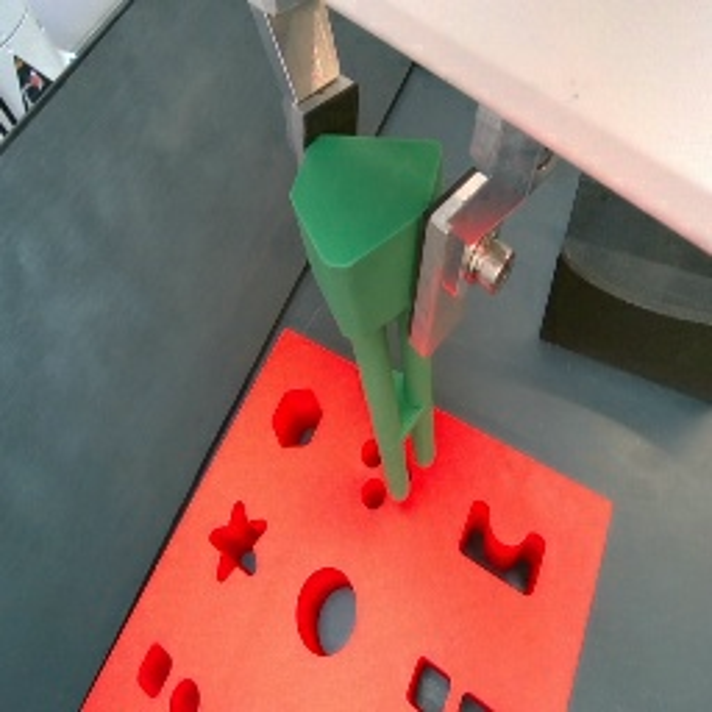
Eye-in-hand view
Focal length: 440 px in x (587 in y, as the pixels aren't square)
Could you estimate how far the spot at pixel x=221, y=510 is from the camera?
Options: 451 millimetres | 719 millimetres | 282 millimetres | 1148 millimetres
282 millimetres
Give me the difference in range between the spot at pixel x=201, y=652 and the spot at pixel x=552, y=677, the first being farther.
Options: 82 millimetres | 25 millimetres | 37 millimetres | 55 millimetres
37 millimetres
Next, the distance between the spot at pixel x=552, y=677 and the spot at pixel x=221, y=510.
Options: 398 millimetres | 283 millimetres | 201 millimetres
201 millimetres
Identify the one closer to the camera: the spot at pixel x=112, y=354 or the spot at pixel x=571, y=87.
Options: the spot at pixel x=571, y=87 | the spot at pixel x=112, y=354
the spot at pixel x=571, y=87
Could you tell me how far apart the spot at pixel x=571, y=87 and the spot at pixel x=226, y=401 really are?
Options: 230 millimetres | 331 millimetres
331 millimetres
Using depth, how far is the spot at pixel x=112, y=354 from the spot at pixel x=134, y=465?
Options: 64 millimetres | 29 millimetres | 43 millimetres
64 millimetres
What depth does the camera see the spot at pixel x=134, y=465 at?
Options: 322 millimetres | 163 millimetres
322 millimetres
